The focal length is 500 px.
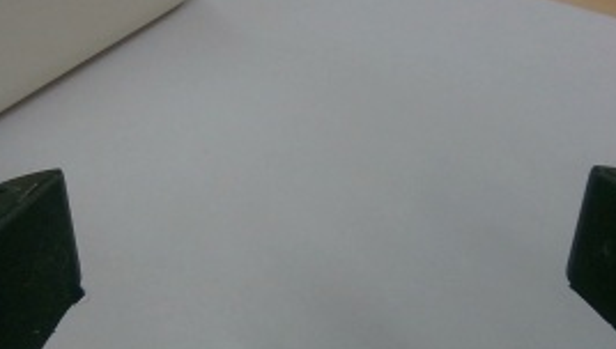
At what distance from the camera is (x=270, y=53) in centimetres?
34.3

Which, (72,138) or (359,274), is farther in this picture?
(72,138)

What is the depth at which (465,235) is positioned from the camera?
23.0 centimetres

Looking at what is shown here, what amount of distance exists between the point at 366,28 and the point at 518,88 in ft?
0.369

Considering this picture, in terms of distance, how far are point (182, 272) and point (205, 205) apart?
4.0 cm

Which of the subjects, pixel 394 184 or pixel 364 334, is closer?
pixel 364 334

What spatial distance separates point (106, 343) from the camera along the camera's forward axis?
0.672 feet

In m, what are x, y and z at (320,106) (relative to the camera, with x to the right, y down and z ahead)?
(0.007, -0.040, 0.301)

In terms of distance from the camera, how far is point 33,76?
31.6 centimetres

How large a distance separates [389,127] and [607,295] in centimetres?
20.7

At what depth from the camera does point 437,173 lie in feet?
0.845

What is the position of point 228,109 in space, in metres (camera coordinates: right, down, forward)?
(-0.048, -0.040, 0.305)

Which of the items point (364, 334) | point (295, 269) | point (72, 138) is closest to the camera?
point (364, 334)

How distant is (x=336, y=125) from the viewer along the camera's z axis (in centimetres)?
28.8

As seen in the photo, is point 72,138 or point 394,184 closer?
point 394,184

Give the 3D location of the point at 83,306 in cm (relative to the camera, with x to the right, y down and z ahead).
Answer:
(-10.1, 5.9, 21.7)

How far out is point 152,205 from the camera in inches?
10.08

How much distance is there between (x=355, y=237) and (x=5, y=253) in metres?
0.180

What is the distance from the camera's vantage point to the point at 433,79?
1.018 feet

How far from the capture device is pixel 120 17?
1.139ft

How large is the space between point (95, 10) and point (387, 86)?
198 millimetres

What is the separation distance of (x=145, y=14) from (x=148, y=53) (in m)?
0.032

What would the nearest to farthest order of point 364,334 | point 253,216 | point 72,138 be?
point 364,334 → point 253,216 → point 72,138
